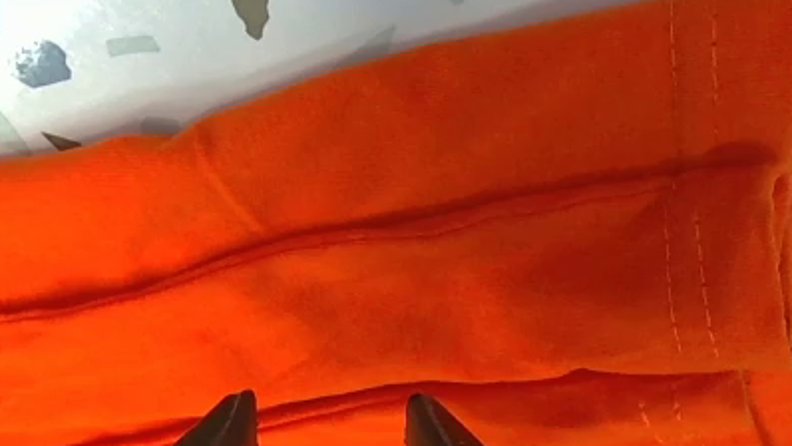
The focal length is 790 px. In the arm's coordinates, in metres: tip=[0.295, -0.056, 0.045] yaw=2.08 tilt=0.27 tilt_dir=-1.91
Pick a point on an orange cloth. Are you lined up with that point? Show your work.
Orange cloth: pixel (540, 225)
Where the gripper would land: (354, 309)
Offset right in the image ≈ 0.036 m
Offset up in the image ≈ 0.026 m
Image right, in the arm's axes = (cos(yaw), sin(yaw)) = (cos(2.08), sin(2.08)) = (-0.487, 0.873)
Image up, in the arm's axes = (-sin(yaw), cos(yaw)) = (-0.873, -0.487)
Move = offset right × image right + offset up × image up = 0.036 × (-0.487, 0.873) + 0.026 × (-0.873, -0.487) = (-0.040, 0.019) m
Goal = tip + move = (0.295, -0.056) + (-0.040, 0.019) = (0.255, -0.037) m
Length of the move = √((-0.040)² + 0.019²) = 0.044 m
Lined up (within 0.02 m)? 0.044 ≥ 0.02, so no
